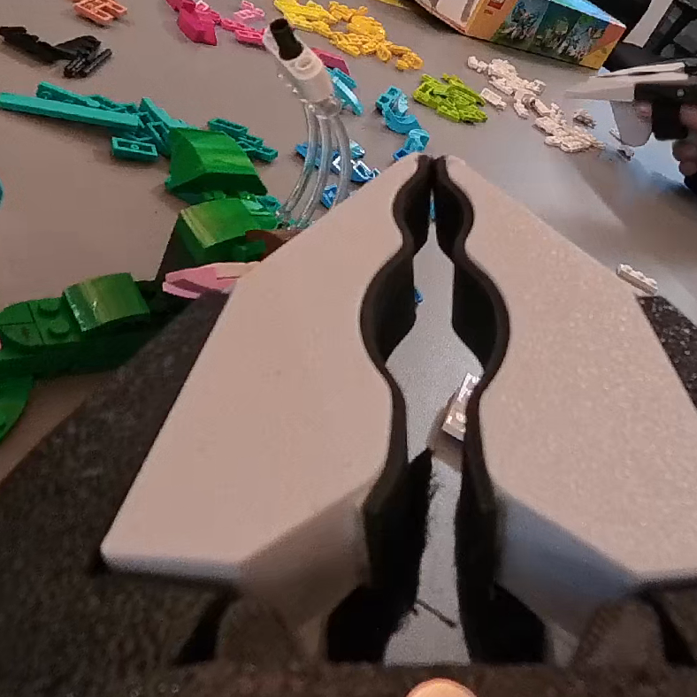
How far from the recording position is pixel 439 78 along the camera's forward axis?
513 mm

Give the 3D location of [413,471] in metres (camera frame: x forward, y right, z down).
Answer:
(0.216, 0.021, 0.034)

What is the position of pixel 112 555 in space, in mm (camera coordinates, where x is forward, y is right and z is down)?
(71, -20, 18)

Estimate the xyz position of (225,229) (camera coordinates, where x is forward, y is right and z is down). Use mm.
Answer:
(189, -31, -33)

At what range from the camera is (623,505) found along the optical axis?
0.070 m

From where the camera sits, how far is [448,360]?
0.263 metres

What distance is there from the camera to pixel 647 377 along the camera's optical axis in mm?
81

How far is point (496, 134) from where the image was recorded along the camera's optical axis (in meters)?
0.474

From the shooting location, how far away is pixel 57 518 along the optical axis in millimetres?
75

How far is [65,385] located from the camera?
7.62 inches

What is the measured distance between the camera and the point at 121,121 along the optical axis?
276 mm

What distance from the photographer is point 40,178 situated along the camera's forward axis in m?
0.247
